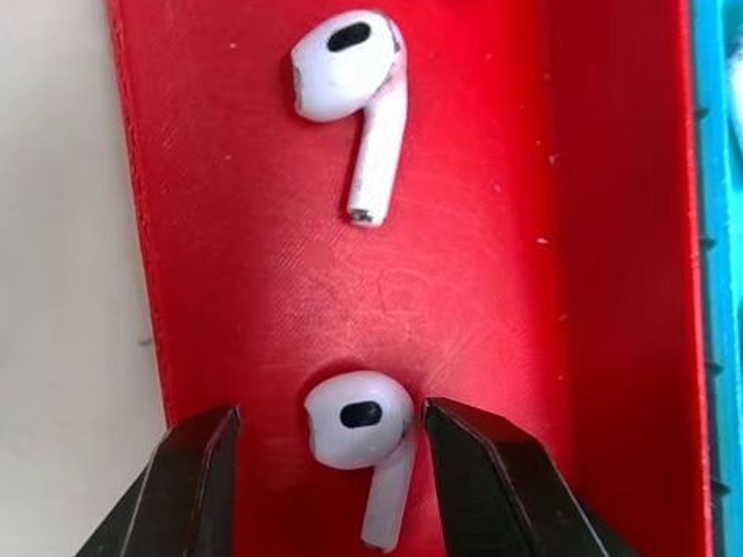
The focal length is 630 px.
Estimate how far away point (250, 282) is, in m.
0.113
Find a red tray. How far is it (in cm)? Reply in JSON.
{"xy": [527, 284], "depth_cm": 11.6}
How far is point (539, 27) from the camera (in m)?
0.111
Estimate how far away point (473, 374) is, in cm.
11.6
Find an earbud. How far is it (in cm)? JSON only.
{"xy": [361, 415], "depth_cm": 10.9}
